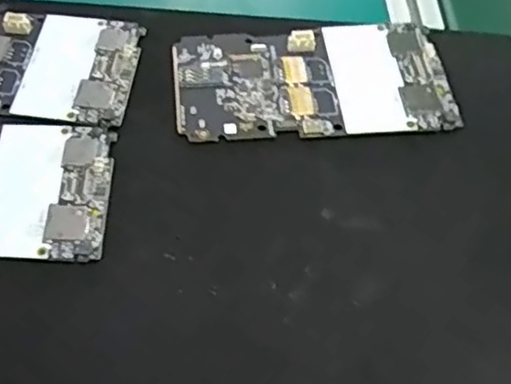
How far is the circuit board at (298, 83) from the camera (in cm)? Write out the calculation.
Opposite edges: (173, 89), (446, 74)
True size ≈ 13.4 cm
Apparent size = √((446 - 173)² + (89 - 74)²) = 273 px
Focal length ≈ 610 px
Depth = focal length · true size / apparent size = 610 · 13.4 / 273 = 29.9 cm
